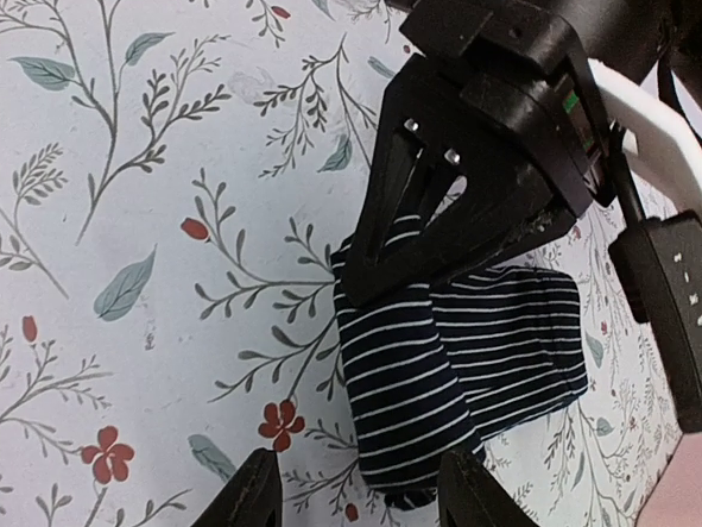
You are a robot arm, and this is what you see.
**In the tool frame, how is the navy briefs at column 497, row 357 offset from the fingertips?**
Right: 6.5 cm / down: 3.0 cm / forward: 7.7 cm.

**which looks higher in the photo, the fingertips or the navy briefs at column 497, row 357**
The navy briefs at column 497, row 357.

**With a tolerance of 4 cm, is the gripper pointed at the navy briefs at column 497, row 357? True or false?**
False.

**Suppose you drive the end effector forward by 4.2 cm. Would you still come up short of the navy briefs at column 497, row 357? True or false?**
True.

